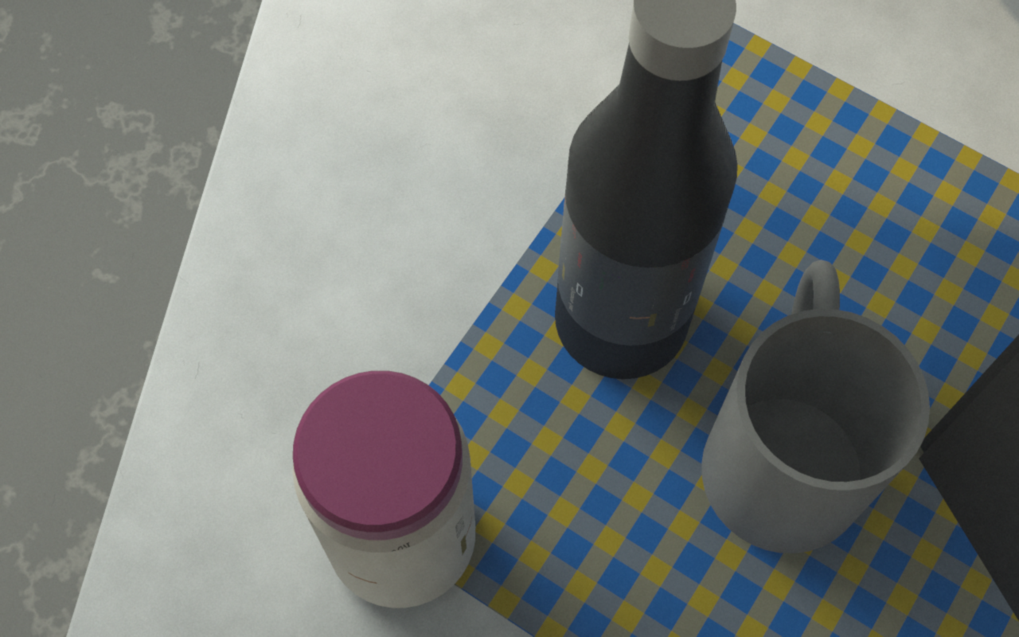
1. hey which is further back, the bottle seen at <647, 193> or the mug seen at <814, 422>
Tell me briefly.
The mug is further.
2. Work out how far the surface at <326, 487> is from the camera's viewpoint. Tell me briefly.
The depth is 45.2 cm.
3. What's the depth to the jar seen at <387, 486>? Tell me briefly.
The depth is 45.2 cm.
